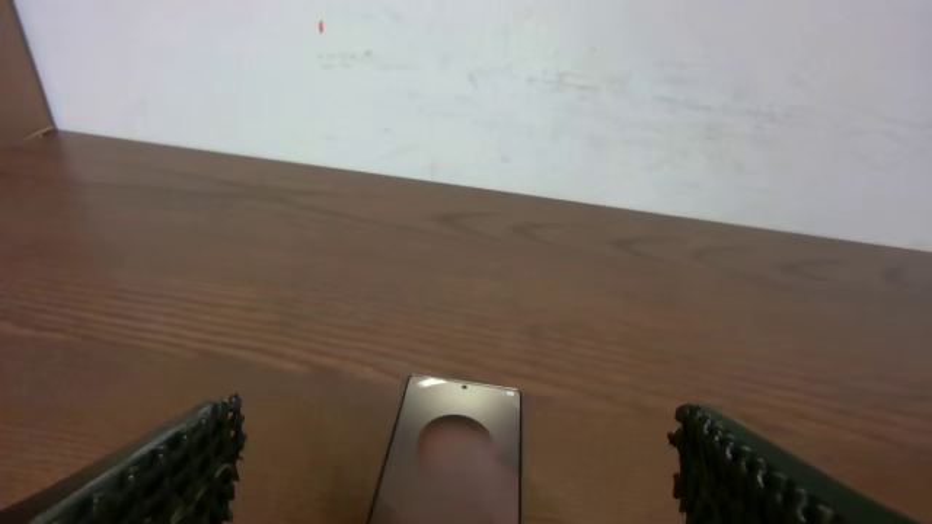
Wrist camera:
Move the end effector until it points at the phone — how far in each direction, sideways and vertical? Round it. 1 cm left, then 15 cm down
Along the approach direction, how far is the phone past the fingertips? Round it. 12 cm
